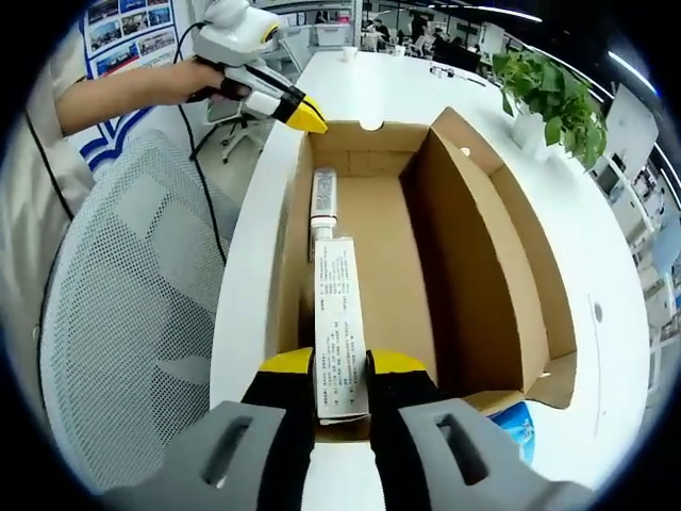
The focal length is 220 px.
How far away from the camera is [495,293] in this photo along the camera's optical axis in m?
0.138

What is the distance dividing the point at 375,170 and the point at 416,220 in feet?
0.298

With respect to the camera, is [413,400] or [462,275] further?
[462,275]

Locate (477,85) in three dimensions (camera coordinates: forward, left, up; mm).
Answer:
(755, -697, 853)

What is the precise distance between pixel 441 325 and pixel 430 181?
0.162 metres

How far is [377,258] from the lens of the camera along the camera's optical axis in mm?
236

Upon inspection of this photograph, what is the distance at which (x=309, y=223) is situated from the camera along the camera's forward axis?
23.3cm

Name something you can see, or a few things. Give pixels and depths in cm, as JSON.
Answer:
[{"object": "white carton", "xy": [338, 319], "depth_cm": 12.2}, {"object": "toothpaste tube", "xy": [324, 202], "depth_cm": 23.8}, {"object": "cardboard shoe box", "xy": [468, 245], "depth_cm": 17.6}]

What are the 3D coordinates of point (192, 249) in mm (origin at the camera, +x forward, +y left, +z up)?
(220, 175, 2)

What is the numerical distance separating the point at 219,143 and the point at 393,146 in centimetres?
211.6

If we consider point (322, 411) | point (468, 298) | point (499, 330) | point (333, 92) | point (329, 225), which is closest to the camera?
point (322, 411)

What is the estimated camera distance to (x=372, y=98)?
48.1 cm

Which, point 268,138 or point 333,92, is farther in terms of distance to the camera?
point 333,92

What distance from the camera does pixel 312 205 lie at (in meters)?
0.237

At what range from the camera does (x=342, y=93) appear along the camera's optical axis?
0.500 meters

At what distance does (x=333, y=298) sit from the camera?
130 millimetres

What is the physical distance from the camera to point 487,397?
101 millimetres

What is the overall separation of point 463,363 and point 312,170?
26.6cm
